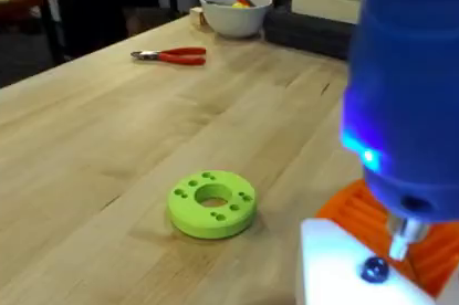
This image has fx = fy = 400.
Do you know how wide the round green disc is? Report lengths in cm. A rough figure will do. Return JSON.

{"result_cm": 8}

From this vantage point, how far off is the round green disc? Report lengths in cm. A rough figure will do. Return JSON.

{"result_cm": 42}

